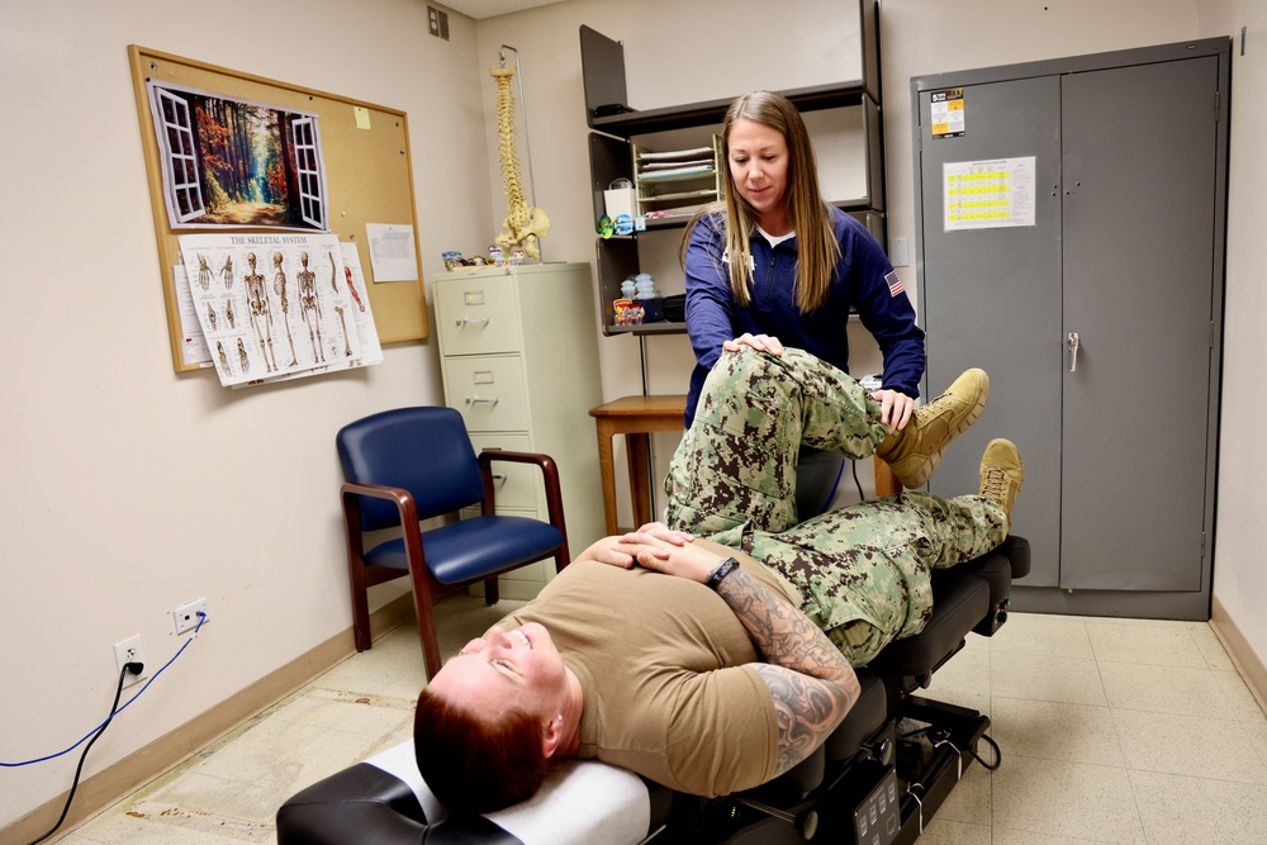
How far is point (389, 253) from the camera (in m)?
3.28
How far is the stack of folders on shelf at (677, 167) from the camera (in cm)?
336.3
